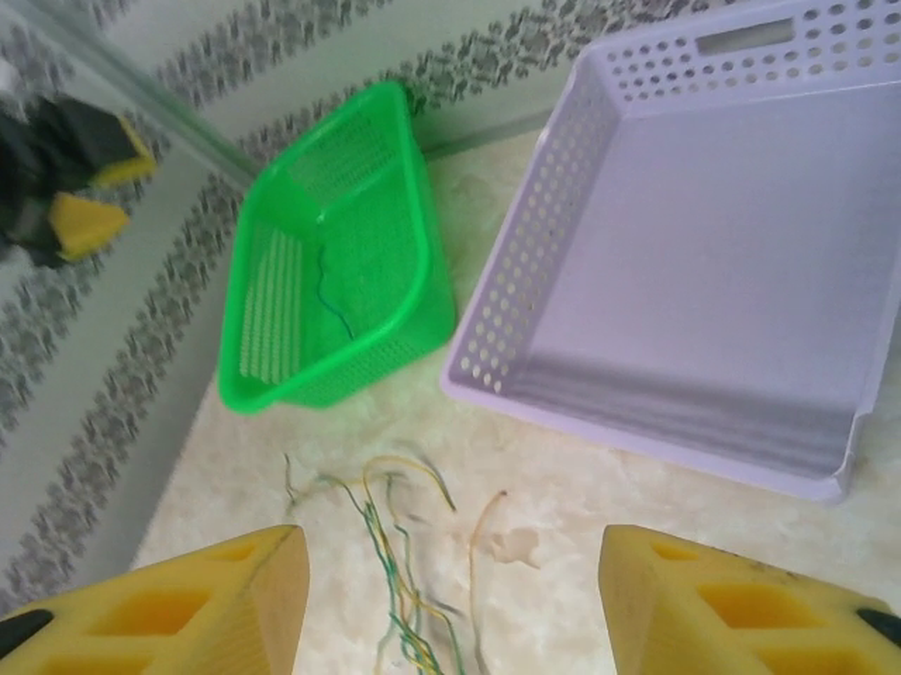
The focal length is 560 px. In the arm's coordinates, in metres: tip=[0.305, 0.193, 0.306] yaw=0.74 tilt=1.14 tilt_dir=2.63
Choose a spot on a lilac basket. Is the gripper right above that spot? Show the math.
Lilac basket: at (523, 281)
Spot straight below the gripper: (763, 656)
Gap right in the picture ≈ -0.094 m
Gap up in the picture ≈ 0.270 m
Picture right, in the arm's axes = (cos(yaw), sin(yaw)) = (cos(0.74), sin(0.74)) = (0.738, 0.674)
Picture up, in the arm's axes = (-sin(yaw), cos(yaw)) = (-0.674, 0.738)
Move = gap right × picture right + gap up × picture up = -0.094 × (0.738, 0.674) + 0.270 × (-0.674, 0.738) = (-0.251, 0.136) m
New position = tip + move = (0.305, 0.193) + (-0.251, 0.136) = (0.054, 0.329) m
Length of the move = √((-0.251)² + 0.136²) = 0.285 m
Lined up (within 0.02 m)? 0.285 ≥ 0.02, so no
